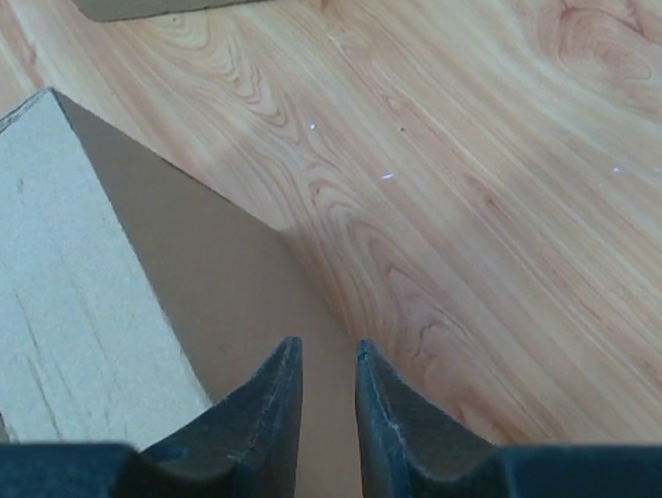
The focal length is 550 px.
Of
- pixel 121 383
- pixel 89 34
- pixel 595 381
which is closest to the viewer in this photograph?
pixel 121 383

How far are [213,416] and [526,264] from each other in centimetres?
24.1

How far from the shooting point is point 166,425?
0.144 m

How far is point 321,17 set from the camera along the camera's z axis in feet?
1.259

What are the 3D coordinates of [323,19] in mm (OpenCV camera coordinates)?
(-5, -157, 383)

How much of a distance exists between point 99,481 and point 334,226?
31.0 cm

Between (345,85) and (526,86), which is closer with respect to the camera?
(526,86)

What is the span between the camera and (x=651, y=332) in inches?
10.50

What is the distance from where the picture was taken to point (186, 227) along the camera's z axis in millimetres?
214

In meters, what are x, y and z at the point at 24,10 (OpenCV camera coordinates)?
(-0.276, -0.214, 0.500)

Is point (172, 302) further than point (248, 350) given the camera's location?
No

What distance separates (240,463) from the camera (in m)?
0.066

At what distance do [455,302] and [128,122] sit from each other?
28.2 cm

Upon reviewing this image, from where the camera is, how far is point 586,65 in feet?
1.024

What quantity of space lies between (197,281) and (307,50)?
244mm

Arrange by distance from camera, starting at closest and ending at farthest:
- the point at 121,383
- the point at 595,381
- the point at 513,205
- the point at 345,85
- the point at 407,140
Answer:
the point at 121,383, the point at 595,381, the point at 513,205, the point at 407,140, the point at 345,85

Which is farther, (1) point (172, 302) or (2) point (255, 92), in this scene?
(2) point (255, 92)

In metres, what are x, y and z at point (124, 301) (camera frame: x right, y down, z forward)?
(-0.060, 0.015, 0.158)

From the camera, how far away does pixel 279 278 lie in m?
0.280

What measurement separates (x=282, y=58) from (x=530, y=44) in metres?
0.163

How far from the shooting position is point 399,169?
0.335m

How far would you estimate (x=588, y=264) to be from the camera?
0.934ft

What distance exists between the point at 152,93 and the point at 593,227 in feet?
1.056
